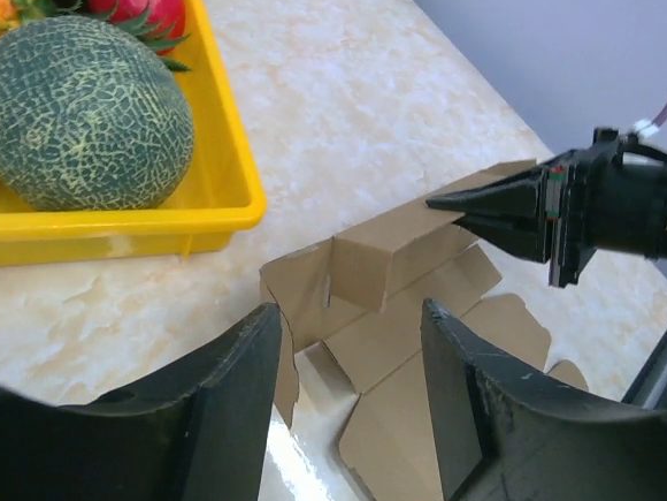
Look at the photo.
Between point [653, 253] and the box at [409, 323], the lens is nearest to point [653, 253].
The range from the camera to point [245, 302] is 33.2 cm.
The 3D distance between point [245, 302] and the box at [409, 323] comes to 14.2 cm.
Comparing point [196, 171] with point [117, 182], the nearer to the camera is point [117, 182].
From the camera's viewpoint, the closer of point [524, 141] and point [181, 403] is point [181, 403].
